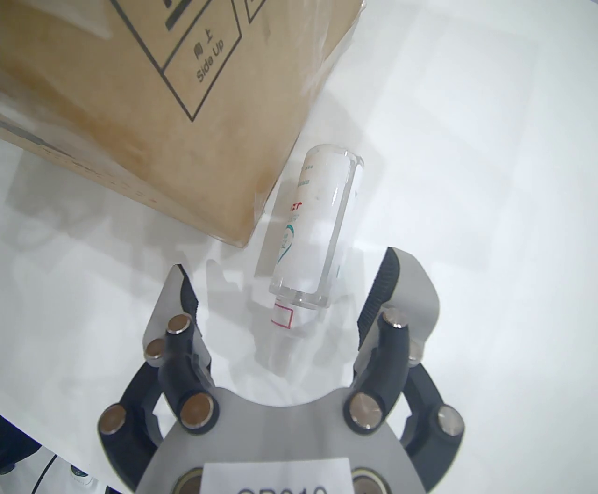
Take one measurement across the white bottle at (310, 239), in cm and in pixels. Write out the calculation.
True span ≈ 3.9 cm
Edges: (285, 232), (346, 249)
Span in pixels = √((346 − 285)² + (249 − 232)²) = 63 px
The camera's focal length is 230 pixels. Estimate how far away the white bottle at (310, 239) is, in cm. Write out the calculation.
Distance from the camera = focal length × true span / span in pixels = 230 × 3.9 / 63 = 14.2 cm
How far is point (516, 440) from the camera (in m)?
0.142
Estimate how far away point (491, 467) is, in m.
0.142
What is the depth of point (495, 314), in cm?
15.3
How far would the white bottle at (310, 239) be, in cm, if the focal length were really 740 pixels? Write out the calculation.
Distance from the camera = focal length × true span / span in pixels = 740 × 3.9 / 63 = 45.8 cm
